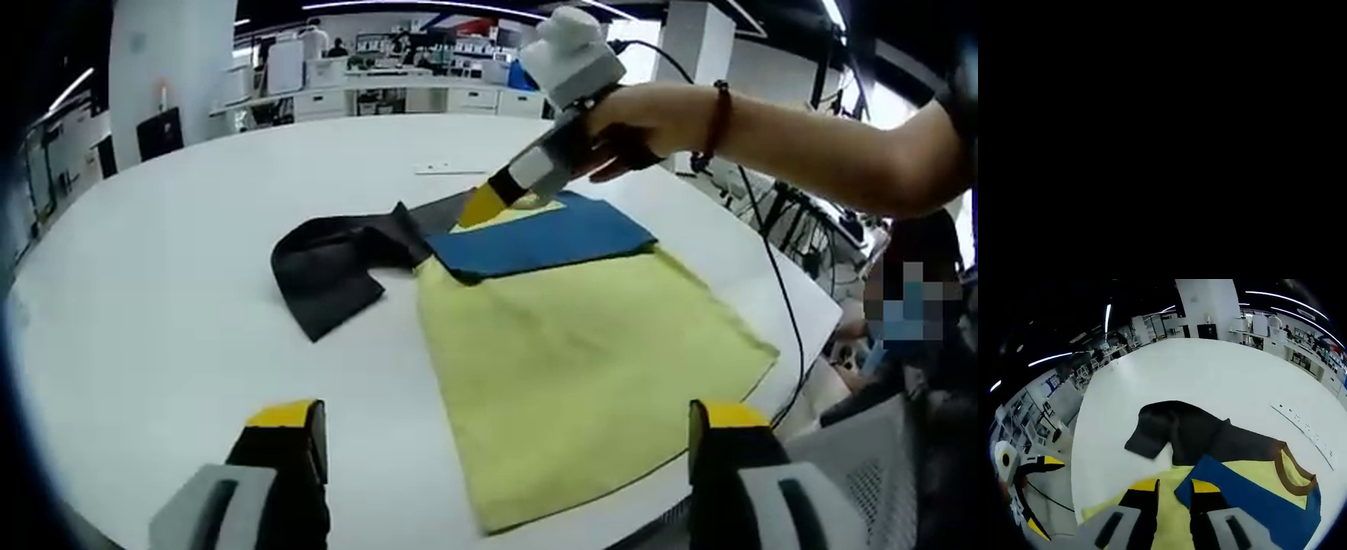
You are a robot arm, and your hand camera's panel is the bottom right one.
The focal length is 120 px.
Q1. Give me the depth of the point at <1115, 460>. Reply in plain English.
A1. Looks like 24 centimeters.

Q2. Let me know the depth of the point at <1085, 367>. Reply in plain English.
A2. Somewhere near 379 centimeters.

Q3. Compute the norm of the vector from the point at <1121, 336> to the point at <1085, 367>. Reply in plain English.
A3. The distance is about 210 centimeters.

